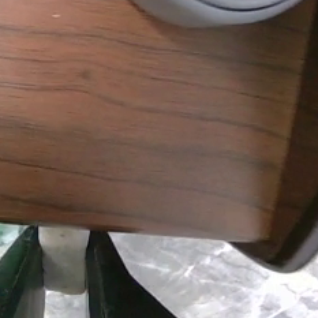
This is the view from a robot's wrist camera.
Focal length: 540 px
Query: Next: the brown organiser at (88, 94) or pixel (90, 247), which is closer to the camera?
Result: the brown organiser at (88, 94)
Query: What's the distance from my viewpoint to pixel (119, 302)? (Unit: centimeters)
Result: 9.1 centimeters
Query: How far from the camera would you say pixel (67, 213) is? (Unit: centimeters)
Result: 8.9 centimeters
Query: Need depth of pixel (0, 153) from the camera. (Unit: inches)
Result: 3.3 inches
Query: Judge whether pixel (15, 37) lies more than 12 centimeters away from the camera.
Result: no
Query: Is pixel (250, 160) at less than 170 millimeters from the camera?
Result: yes
